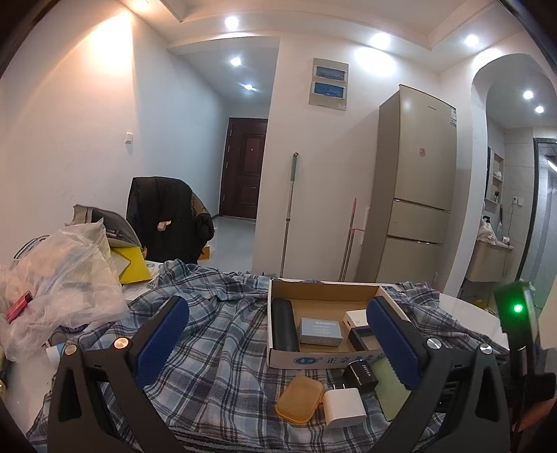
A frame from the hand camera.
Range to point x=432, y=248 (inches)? around 50.2 in
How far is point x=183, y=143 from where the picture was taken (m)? around 2.541 m
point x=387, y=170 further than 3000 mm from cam nope
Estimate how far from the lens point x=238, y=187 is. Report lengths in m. around 4.414 m
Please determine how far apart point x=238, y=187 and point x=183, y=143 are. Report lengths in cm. around 194.3 cm
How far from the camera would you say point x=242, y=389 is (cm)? around 20.1 cm
